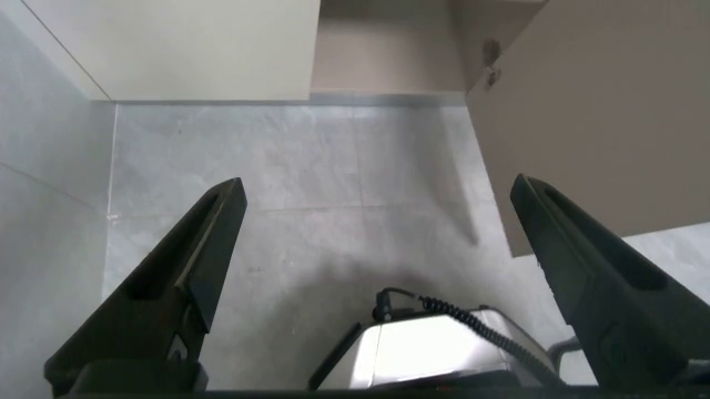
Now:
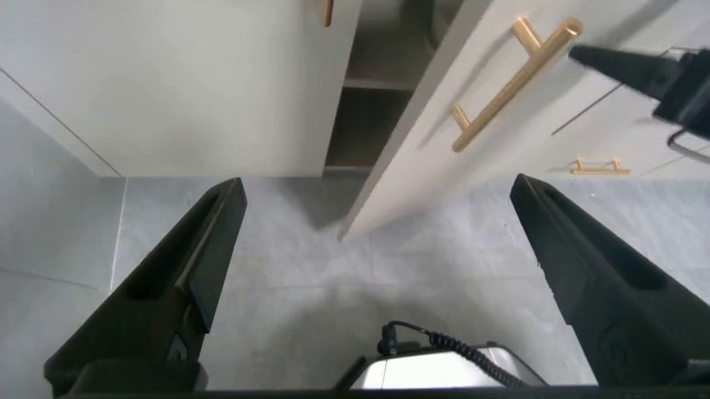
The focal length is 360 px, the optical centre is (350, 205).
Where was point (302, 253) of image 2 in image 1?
[292, 178]
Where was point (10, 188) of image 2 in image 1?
[3, 90]
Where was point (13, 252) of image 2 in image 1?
[12, 154]
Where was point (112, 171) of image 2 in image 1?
[102, 93]
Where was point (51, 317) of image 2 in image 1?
[54, 225]
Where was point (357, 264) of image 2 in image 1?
[346, 188]
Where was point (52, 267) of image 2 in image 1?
[51, 178]
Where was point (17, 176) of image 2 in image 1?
[8, 80]
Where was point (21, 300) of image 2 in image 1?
[24, 202]
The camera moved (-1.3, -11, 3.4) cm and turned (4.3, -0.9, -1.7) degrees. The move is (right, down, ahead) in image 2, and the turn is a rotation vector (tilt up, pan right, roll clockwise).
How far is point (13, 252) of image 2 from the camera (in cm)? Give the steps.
Match in image 1: (12, 154)
Lens distortion: small
Without the rotation = (12, 154) rotated by (-4.3, 0.9, 1.7) degrees = (27, 172)
Disparity in y = 172 − 252 = -80 px
Pixels from centre = 172 − 205 = -33 px
Depth = (focal length × move down − pixels from centre × move ahead) / disparity = (360 × (-11) − (-33) × 3.4) / (-80) = (-3960 − (-112.2)) / (-80) = -3847.8 / (-80) = 48.1 cm
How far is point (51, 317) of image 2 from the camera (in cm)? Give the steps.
Match in image 1: (54, 225)
Lens distortion: small
Without the rotation = (54, 225) rotated by (-4.3, 0.9, 1.7) degrees = (61, 243)
Disparity in y = 243 − 317 = -74 px
Pixels from centre = 243 − 205 = 38 px
Depth = (focal length × move down − pixels from centre × move ahead) / disparity = (360 × (-11) − 38 × 3.4) / (-74) = (-3960 − 129.2) / (-74) = -4089.2 / (-74) = 55.3 cm
